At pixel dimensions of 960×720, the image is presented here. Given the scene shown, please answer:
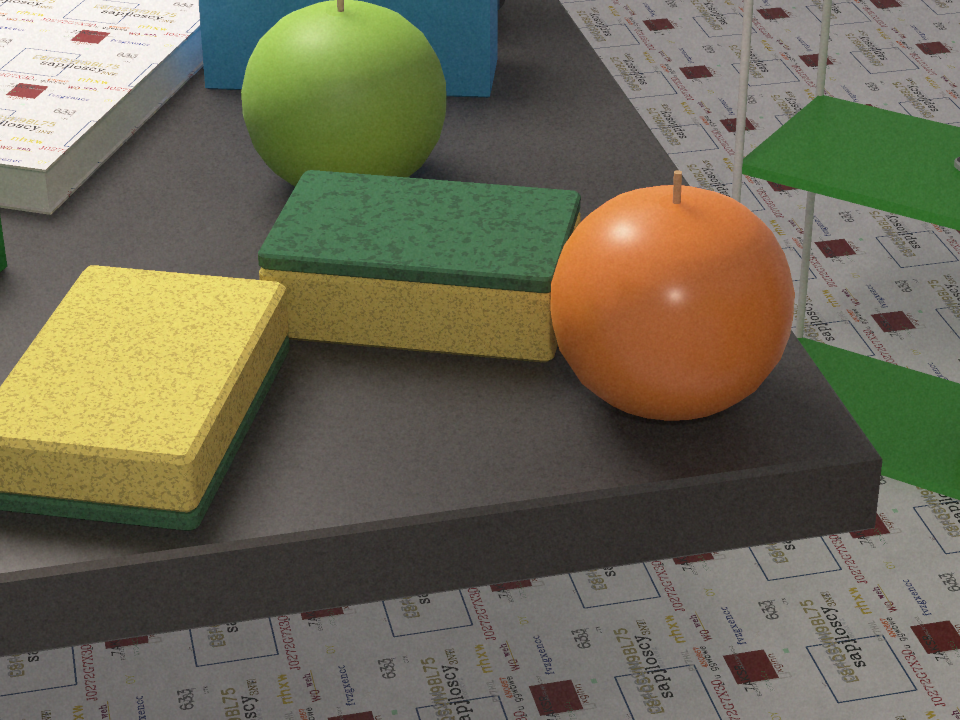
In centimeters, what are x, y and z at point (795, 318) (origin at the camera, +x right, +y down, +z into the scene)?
(34.9, -4.6, 234.6)

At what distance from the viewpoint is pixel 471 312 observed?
694 millimetres

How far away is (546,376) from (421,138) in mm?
128

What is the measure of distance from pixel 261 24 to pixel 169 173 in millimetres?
87

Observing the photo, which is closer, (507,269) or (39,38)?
(507,269)

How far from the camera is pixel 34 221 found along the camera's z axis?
2.589 ft

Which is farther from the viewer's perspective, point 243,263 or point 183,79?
point 183,79

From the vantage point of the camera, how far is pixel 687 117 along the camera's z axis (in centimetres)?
279.5

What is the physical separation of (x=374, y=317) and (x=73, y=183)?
17.1 centimetres

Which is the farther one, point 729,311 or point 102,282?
point 102,282

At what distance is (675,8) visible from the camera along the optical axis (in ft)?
10.226

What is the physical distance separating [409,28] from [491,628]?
1.161 meters

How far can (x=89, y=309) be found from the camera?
2.234ft

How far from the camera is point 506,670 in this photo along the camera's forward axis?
183.5 centimetres

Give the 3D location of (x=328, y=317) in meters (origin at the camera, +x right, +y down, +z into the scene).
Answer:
(-0.050, -0.014, 0.705)

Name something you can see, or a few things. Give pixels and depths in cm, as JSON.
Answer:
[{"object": "sponge", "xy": [420, 263], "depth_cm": 69.2}]

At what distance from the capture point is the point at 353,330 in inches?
27.80

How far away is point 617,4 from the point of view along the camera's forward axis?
3.131m
